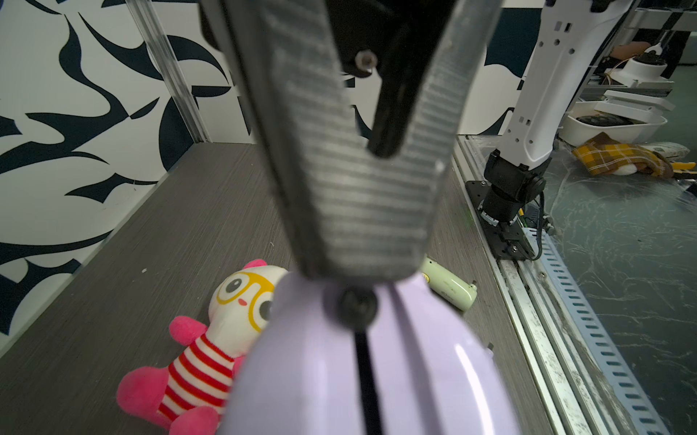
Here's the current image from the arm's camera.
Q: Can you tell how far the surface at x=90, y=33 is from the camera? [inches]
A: 18.0 inches.
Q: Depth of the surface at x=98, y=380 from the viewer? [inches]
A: 12.1 inches.
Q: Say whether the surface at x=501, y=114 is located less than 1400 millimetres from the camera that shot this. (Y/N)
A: Y.
